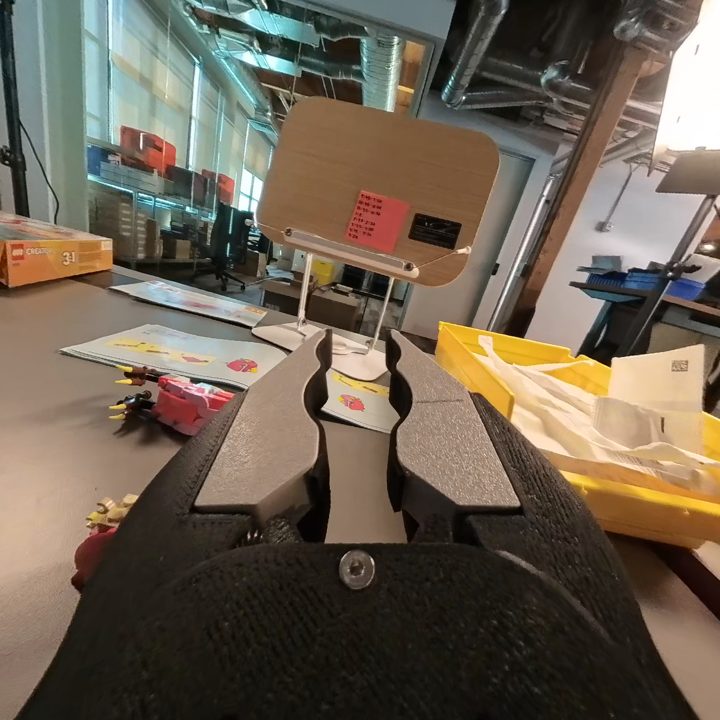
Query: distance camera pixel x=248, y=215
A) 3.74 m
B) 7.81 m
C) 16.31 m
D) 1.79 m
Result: A)
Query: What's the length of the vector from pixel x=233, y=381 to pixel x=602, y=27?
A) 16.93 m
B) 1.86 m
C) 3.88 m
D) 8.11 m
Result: C)
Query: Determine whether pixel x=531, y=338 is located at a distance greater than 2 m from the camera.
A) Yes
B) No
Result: A)
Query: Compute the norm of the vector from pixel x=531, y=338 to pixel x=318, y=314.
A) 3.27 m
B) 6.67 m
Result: A)
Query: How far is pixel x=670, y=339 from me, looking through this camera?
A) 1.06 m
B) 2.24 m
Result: B)
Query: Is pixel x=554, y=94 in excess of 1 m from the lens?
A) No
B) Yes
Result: B)
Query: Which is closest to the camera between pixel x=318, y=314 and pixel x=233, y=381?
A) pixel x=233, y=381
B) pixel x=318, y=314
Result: A)
